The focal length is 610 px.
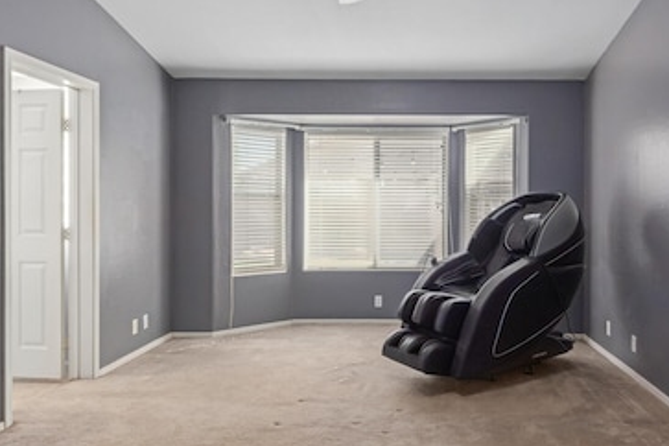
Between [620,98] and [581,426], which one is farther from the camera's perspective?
[620,98]

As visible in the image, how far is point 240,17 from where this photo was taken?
4.75 meters

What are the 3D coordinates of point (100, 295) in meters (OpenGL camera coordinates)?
(-1.69, -0.53, -4.76)

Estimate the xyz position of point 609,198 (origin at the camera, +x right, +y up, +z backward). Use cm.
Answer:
(228, 20, -479)

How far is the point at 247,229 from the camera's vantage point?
6.21 meters

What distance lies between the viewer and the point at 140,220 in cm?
540

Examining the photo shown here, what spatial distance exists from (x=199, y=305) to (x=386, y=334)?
1.79 metres

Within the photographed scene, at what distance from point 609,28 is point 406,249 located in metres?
2.95

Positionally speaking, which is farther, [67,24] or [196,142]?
[196,142]

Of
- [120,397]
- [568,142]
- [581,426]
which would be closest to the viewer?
[581,426]

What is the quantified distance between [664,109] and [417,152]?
2.95 metres

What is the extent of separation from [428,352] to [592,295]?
6.97ft

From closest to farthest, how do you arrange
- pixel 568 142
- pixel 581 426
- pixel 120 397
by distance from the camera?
pixel 581 426, pixel 120 397, pixel 568 142

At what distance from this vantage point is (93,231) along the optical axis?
466 centimetres

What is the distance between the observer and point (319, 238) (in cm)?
653

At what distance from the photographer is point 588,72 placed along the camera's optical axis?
5.36 m

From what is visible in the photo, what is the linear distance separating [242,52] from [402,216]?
2304 mm

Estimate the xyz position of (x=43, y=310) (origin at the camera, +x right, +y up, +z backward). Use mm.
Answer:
(-2051, -618, -4683)

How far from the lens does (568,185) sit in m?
5.57

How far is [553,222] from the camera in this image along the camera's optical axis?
14.0ft

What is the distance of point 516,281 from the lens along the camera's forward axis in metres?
4.04

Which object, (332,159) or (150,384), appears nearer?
(150,384)

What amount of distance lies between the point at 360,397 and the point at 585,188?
3005mm
